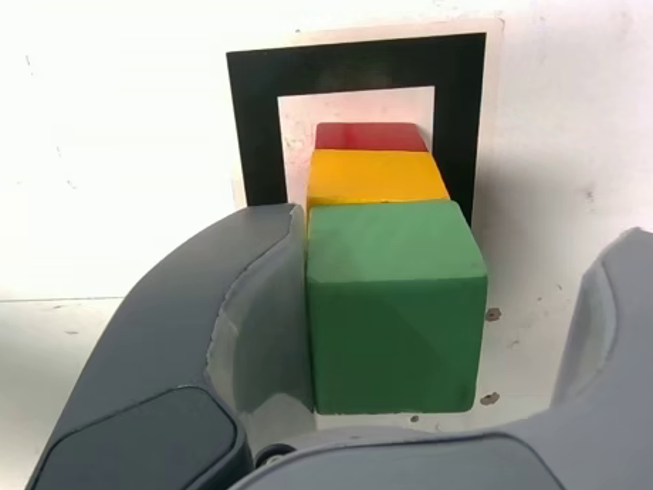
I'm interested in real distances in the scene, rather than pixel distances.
* **distance from the point at 132,84 to the point at 22,271:** 11.3 cm
* **closest between the point at 56,321 and the point at 216,134:** the point at 216,134
* **the point at 66,156 distance from lens:** 23.2 cm
* **the point at 626,199 depth (from camera):** 24.1 cm
* **lens-to-point at 132,84 distance:** 21.7 cm
* **true distance the point at 56,321 to the point at 626,199:** 27.4 cm
* **the point at 222,36 observed depth:** 20.9 cm
* **the point at 22,271 range from camera:** 26.0 cm
